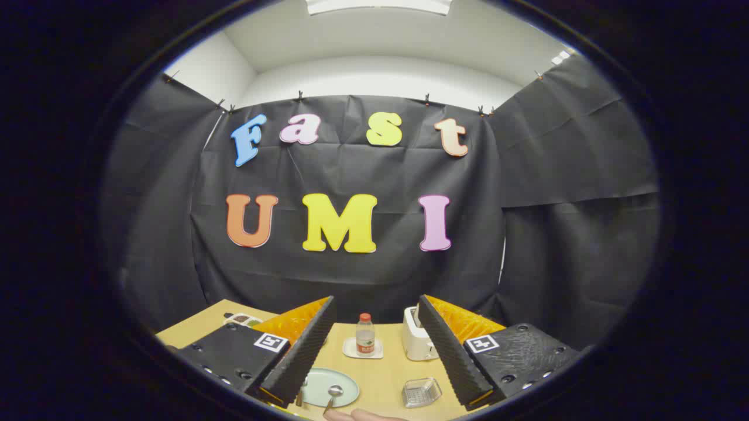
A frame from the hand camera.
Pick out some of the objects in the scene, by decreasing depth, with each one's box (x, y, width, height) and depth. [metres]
orange letter: [434, 118, 34, 39]; 0.902 m
yellow letter: [366, 112, 36, 34]; 0.883 m
pink letter: [418, 195, 33, 56]; 0.853 m
yellow letter: [302, 194, 75, 59]; 0.841 m
pink letter: [279, 114, 42, 30]; 0.841 m
blue letter: [231, 114, 36, 53]; 0.815 m
orange letter: [226, 194, 53, 53]; 0.781 m
white tray: [342, 337, 42, 22]; 0.513 m
plastic bottle: [356, 313, 19, 43]; 0.429 m
white toaster: [402, 306, 37, 55]; 0.393 m

